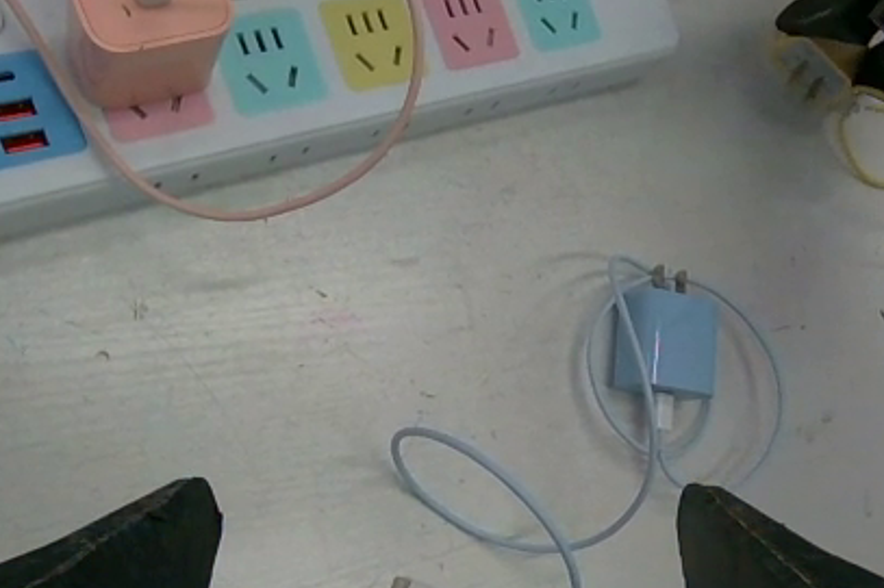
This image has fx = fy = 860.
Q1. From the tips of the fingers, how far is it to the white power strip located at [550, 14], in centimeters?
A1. 26.8 centimeters

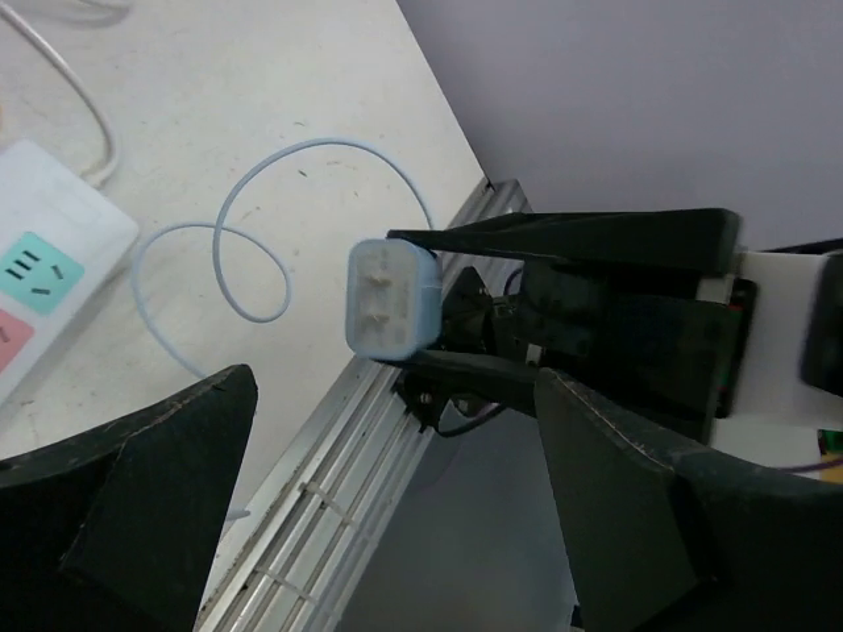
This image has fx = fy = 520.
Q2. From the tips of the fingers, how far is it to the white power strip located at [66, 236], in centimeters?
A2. 23.8 centimeters

